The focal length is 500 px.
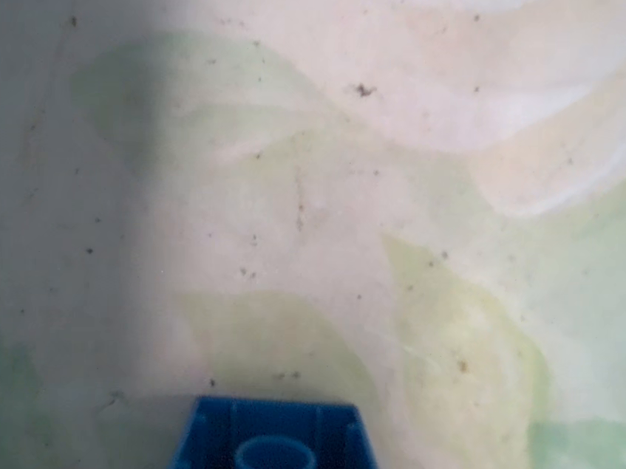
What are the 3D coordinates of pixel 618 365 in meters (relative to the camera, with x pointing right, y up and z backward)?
(0.056, -0.022, -0.100)

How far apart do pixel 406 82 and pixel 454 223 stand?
0.085 feet

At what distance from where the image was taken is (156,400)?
0.314 feet

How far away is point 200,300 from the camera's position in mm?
94

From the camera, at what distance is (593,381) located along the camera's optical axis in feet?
0.33

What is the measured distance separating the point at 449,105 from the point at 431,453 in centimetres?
6.1

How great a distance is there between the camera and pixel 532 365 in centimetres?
9.9

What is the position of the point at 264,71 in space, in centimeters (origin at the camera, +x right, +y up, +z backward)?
(-0.9, 2.8, -9.0)

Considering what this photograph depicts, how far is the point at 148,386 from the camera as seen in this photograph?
0.313 ft

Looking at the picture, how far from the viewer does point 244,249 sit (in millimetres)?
93

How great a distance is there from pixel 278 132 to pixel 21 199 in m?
0.05

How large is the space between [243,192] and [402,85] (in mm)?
35

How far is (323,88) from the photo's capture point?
0.09m

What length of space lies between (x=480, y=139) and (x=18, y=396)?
0.10m

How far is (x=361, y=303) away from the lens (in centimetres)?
9.6

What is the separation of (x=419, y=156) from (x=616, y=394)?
0.182 feet

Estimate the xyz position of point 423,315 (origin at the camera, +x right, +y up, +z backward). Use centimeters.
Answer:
(2.0, -1.4, -9.7)

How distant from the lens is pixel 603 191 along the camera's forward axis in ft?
0.31
